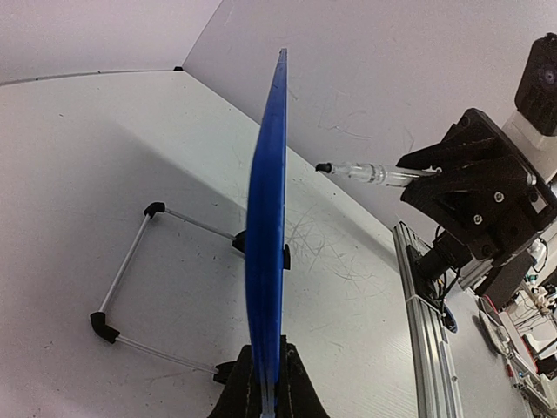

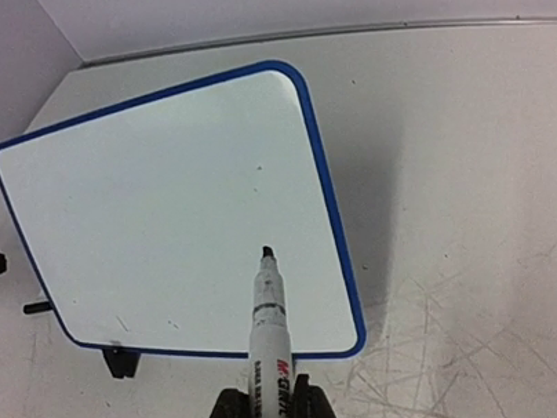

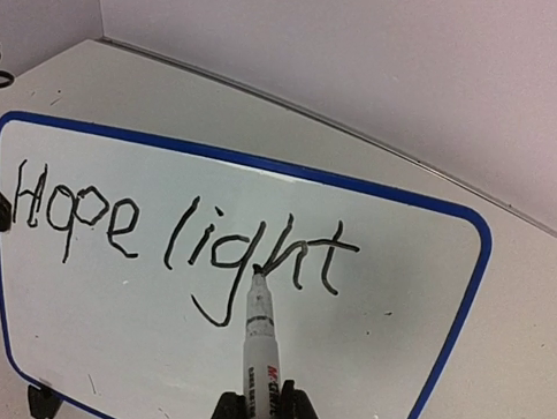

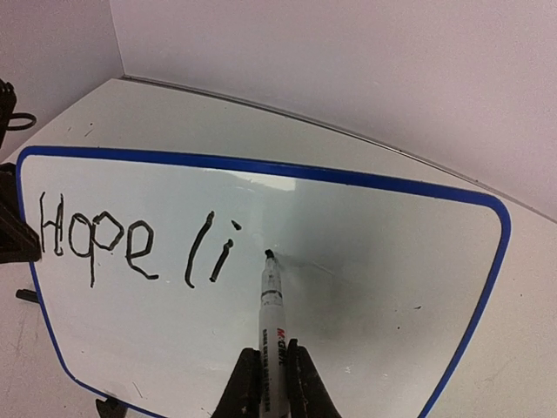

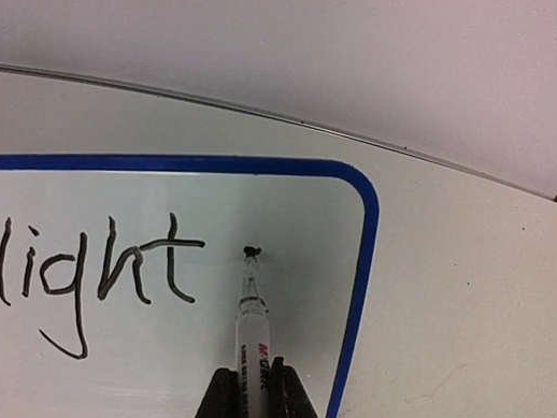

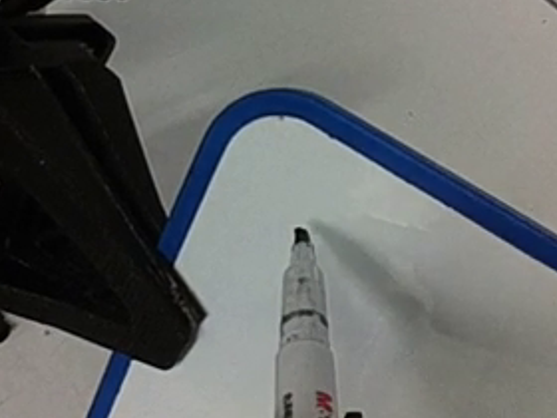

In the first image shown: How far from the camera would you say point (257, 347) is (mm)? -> 61 millimeters
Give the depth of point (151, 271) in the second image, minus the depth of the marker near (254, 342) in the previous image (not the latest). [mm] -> 257 millimeters
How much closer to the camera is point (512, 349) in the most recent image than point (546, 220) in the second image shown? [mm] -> 211 millimeters
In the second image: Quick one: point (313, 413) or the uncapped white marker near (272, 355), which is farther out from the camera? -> The uncapped white marker near (272, 355)
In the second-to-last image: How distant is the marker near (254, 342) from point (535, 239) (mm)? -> 469 millimeters
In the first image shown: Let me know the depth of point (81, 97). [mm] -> 365 millimeters
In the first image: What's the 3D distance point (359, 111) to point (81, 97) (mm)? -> 608 millimeters
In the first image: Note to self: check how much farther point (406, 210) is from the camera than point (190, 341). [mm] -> 528 millimeters
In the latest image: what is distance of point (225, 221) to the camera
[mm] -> 162 millimeters
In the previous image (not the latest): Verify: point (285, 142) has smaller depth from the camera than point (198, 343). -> No
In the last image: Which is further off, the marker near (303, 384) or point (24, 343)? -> Point (24, 343)
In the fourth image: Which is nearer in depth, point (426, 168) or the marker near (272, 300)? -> The marker near (272, 300)
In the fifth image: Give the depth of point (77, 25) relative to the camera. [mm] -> 479 millimeters
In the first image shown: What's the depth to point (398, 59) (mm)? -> 619 millimeters
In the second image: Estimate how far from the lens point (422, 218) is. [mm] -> 403 millimeters
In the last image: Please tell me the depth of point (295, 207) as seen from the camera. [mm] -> 154 millimeters
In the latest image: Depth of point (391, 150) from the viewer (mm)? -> 143 millimeters
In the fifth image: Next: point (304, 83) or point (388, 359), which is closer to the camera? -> Point (388, 359)
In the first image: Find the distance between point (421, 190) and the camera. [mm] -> 140 millimeters
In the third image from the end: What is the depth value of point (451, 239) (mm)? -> 133 millimeters
